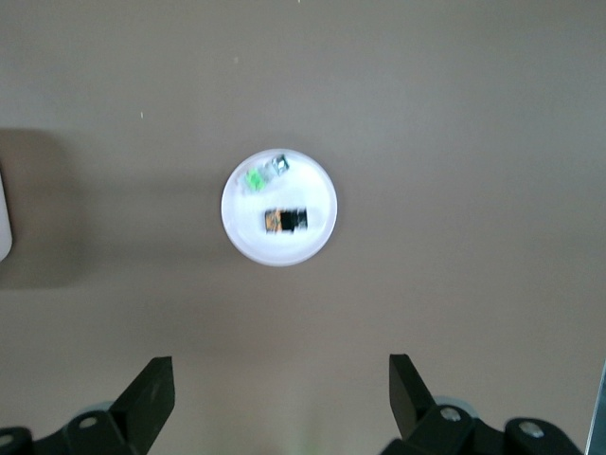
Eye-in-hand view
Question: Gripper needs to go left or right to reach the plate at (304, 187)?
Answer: right

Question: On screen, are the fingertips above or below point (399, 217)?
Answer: below

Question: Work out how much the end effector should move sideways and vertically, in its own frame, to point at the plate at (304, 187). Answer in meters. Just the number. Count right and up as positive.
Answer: (0.014, 0.077)

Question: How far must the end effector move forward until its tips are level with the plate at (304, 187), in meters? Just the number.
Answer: 0.443

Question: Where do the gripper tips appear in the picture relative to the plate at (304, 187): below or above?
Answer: below

